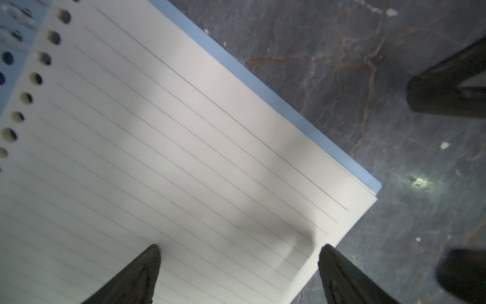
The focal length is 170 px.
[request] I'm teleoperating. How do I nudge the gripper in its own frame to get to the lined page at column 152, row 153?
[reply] left by 4.6 cm, up by 4.8 cm and forward by 1.7 cm
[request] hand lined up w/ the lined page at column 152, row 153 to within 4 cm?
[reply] no
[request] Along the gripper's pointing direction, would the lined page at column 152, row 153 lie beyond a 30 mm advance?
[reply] no
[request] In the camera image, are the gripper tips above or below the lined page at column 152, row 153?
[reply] below
